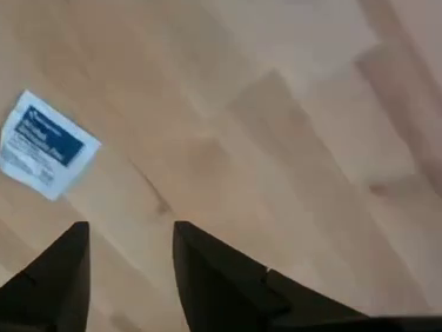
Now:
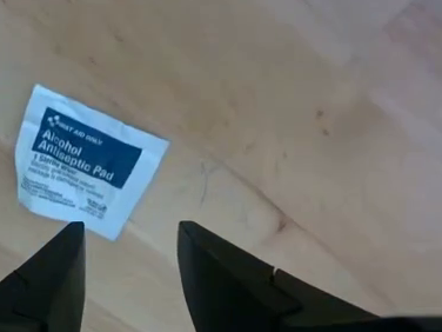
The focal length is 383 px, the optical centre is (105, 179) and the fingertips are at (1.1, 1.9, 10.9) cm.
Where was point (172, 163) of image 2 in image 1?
[100, 156]
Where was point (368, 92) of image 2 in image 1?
[216, 137]
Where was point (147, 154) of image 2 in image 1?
[87, 148]
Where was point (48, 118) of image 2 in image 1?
[29, 112]
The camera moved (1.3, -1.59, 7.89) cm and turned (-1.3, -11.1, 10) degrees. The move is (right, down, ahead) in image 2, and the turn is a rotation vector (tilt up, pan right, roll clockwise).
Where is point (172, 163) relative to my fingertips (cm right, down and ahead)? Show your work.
Same point in image 1: (100, 156)
Lens distortion: small
Without the rotation = (100, 156) rotated by (1.3, 11.1, -10) degrees = (170, 142)
Shift in y = 142 - 163 = -21 px
Pixels from centre = 142 - 179 = -37 px
Depth = (focal length * move down - pixels from centre * move ahead) / shift = (383 * (-1.59) - (-37) * 7.89) / (-21) = (-608.97 - (-291.93)) / (-21) = -317.04 / (-21) = 15.1 cm
Right of the camera = (x - centre x) * depth / focal length = (172 - 105) * 15.1 / 383 = 2.6 cm
Down from the camera = (y - centre y) * depth / focal length = (163 - 179) * 15.1 / 383 = -0.6 cm
From the fingertips = (right, down, depth) - fingertips = (2.6, -0.6, 15.1) - (1.1, 1.9, 10.9) = (1.5, -2.5, 4.2) cm
Between the fingers? no
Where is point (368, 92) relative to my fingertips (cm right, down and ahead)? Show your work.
Same point in image 1: (216, 137)
Lens distortion: small
Without the rotation = (216, 137) rotated by (1.3, 11.1, -10) degrees = (292, 98)
Shift in x = 292 - 368 = -76 px
Pixels from centre = 292 - 105 = 187 px
Depth = (focal length * move right - pixels from centre * move ahead) / shift = (383 * 1.3 - 187 * 7.89) / (-76) = (497.9 - 1475.43) / (-76) = -977.53 / (-76) = 12.9 cm
Right of the camera: about 9.0 cm
Down from the camera: about -3.0 cm
From the fingertips = (right, down, depth) - fingertips = (9.0, -3.0, 12.9) - (1.1, 1.9, 10.9) = (7.9, -4.9, 2.0) cm
Between the fingers? no
